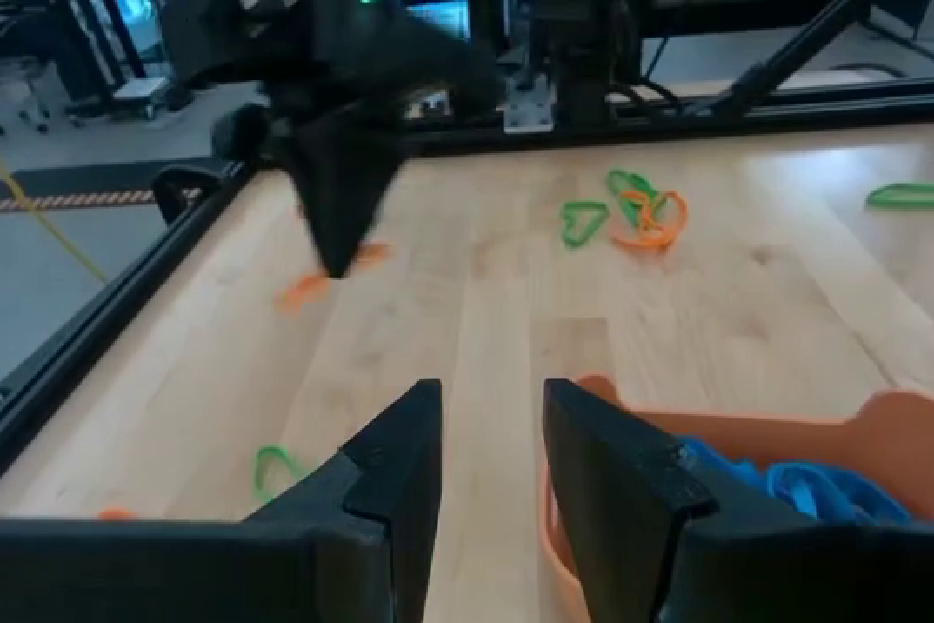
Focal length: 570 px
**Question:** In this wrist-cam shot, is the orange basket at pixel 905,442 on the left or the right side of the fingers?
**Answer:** Right

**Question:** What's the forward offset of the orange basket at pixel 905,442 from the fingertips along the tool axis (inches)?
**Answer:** 3.7 inches

